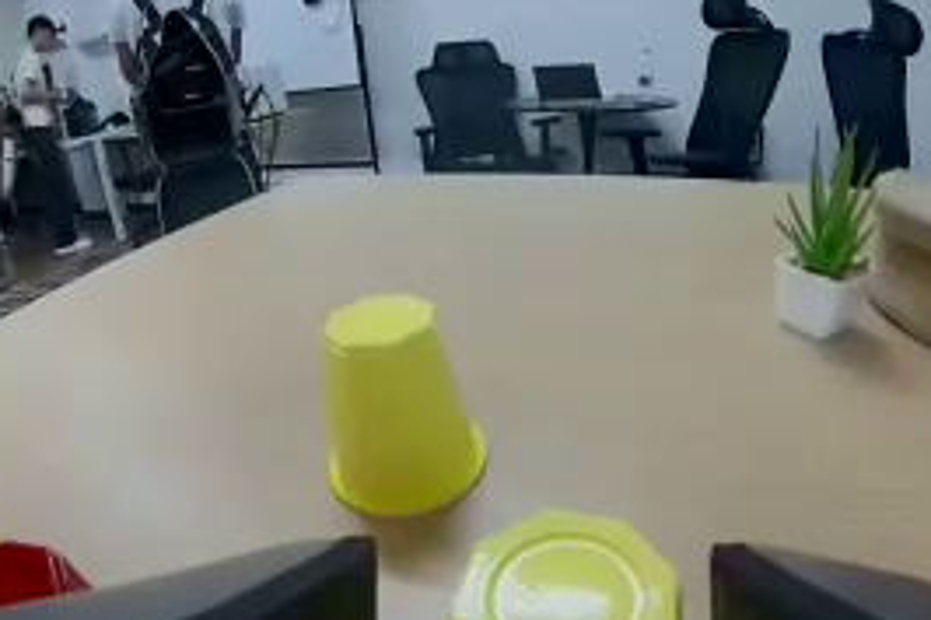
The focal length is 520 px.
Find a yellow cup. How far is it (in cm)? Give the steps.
Position in the image: (407, 446)
Opposite edges: (331, 407), (460, 402)
Span in pixels = √((460 - 331)² + (407 - 402)²) = 129 px
Real span ≈ 5.3 cm
Distance from the camera = focal length · real span / span in pixels = 520 · 5.3 / 129 = 21.4 cm
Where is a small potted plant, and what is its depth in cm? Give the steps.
Position in the image: (827, 239)
Opposite edges: (780, 228), (867, 241)
Span in pixels = √((867 - 780)² + (241 - 228)²) = 88 px
Real span ≈ 5.5 cm
Distance from the camera = focal length · real span / span in pixels = 520 · 5.5 / 88 = 32.5 cm
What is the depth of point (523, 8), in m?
2.508
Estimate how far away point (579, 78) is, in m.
2.240
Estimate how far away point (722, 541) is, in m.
0.191
